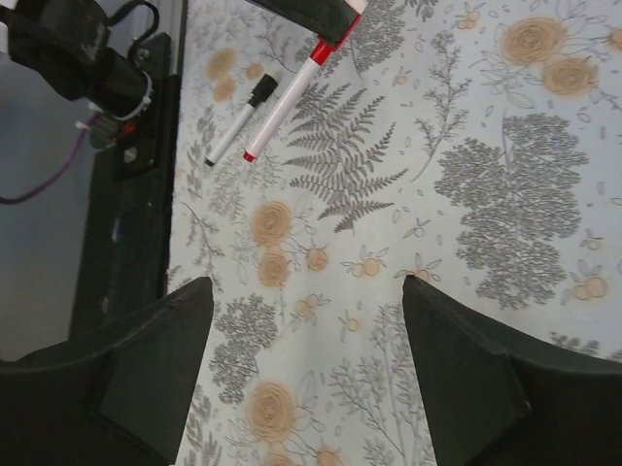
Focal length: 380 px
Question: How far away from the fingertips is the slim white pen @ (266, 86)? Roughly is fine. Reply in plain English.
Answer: Something like 270 mm.

